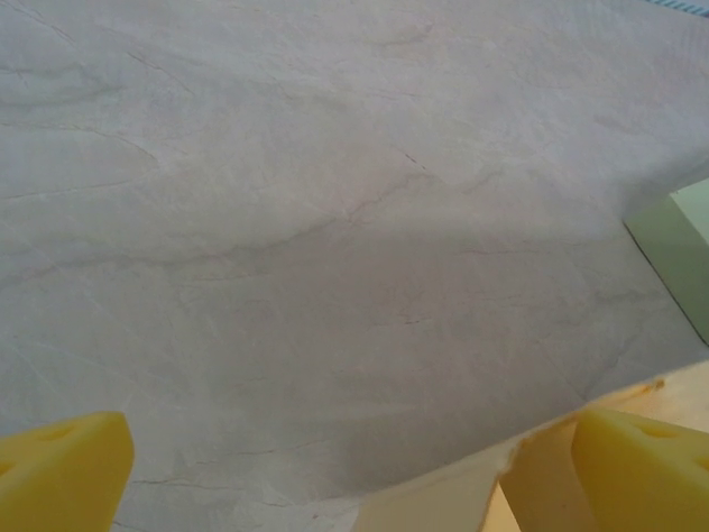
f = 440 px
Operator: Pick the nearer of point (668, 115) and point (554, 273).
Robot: I'd say point (554, 273).
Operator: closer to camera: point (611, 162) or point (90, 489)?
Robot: That would be point (90, 489).
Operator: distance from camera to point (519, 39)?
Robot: It's roughly 15.1 inches from the lens.
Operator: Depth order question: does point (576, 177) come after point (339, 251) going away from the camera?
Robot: yes
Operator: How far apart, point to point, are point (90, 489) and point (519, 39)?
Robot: Roughly 17.0 inches in a straight line.
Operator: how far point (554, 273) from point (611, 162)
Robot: approx 5.0 inches
